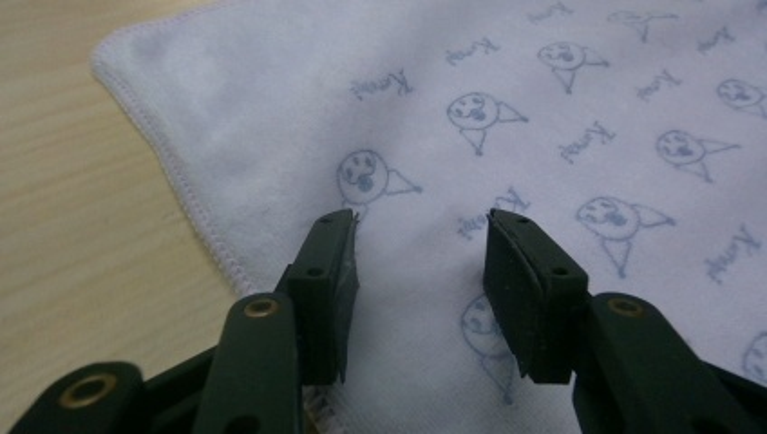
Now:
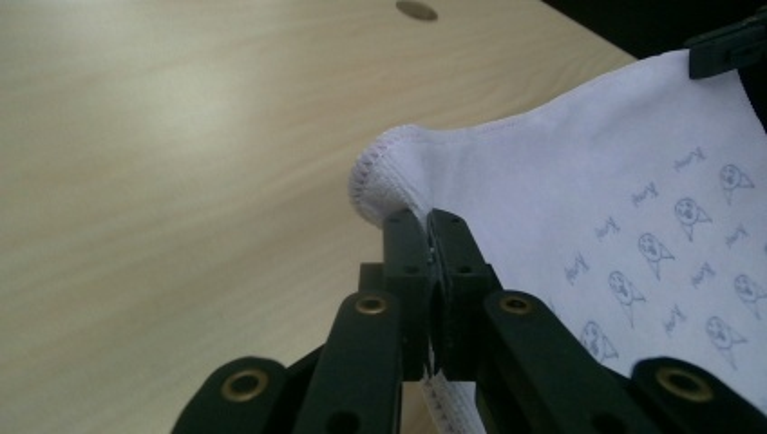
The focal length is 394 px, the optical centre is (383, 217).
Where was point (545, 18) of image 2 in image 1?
out of view
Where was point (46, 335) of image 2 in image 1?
[52, 169]
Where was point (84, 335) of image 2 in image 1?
[94, 173]
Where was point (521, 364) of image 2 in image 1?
on the gripper
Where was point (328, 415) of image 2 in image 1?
on the gripper
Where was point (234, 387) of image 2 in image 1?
on the gripper
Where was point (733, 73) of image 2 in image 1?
out of view
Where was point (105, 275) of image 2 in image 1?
[122, 111]
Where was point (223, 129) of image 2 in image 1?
out of view
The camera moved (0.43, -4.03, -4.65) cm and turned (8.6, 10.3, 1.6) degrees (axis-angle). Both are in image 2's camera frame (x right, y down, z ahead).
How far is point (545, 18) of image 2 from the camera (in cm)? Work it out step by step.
Match in image 1: out of view, so can't triangulate
Estimated depth ≈ 52.1 cm
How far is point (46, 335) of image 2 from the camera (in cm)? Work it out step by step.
Match in image 1: (52, 169)
Lens distortion: small
With the camera's turn undone = (52, 169) rotated by (-8.6, -10.3, -1.6) degrees = (-90, 237)
Parallax in x = -90 - 46 = -136 px
Pixels from centre = -90 - 383 = -473 px
Depth = (focal length × move right - pixels from centre × move ahead) / parallax = (394 × 0.43 - (-473) × (-4.65)) / (-136) = (169.42 - 2199.45) / (-136) = -2030.03 / (-136) = 14.9 cm
